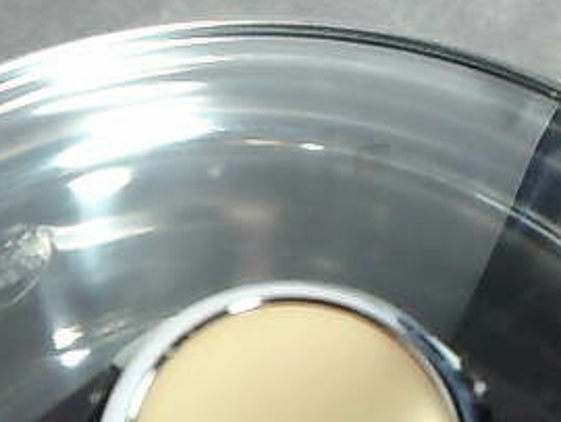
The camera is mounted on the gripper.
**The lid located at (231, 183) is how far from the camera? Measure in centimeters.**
19.7 centimeters

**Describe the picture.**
A close-up of a clear, shiny, round glass object that looks like a pot lid, with a beige, metal-rimmed knob at its middle and a grey surface behind it.

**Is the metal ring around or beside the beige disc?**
Around

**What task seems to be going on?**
The camera seems to be moving in close to a round glass object, perhaps to grasp the knob at its middle.

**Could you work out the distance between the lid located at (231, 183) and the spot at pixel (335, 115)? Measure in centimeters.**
2.6 centimeters

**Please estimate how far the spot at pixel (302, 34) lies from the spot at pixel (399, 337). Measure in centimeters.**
10.7 centimeters

